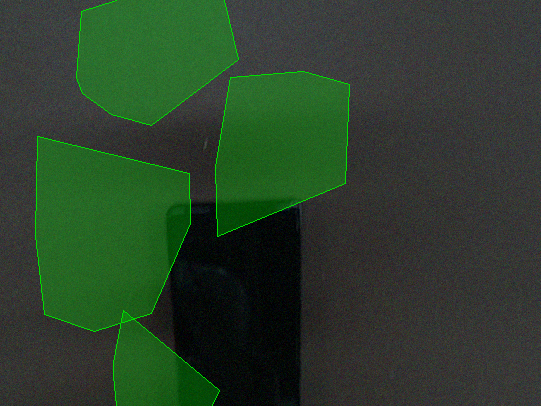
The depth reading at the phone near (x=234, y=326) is 11.0 inches.
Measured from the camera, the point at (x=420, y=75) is 10.7 inches away.
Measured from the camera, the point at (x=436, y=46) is 10.6 inches away.
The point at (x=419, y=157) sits 11.1 inches from the camera.
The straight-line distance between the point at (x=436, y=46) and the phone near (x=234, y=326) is 6.9 inches.
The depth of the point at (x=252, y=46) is 10.2 inches.
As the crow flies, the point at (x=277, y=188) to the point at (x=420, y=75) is 3.5 inches.
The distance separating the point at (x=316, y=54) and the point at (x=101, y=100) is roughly 4.3 inches.
